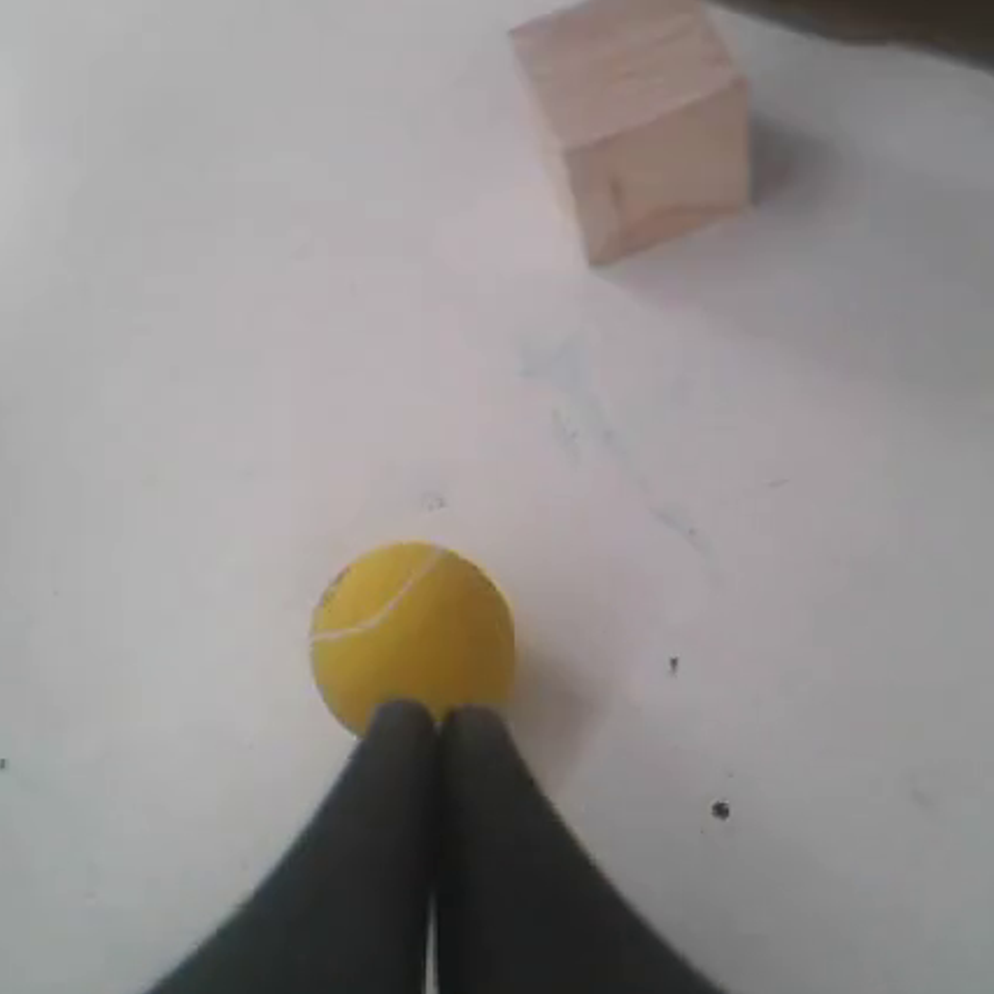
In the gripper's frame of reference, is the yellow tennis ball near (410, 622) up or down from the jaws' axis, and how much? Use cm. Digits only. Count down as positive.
7
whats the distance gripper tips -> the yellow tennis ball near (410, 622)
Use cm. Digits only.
18
